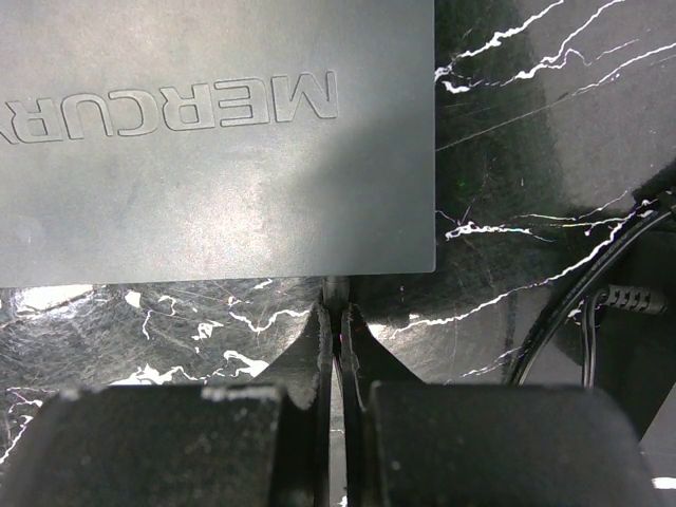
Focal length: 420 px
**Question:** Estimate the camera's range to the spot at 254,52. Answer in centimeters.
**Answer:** 10.2 cm

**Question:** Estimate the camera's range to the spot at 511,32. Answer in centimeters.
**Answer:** 11.7 cm

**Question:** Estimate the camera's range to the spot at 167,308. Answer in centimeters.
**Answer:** 15.9 cm

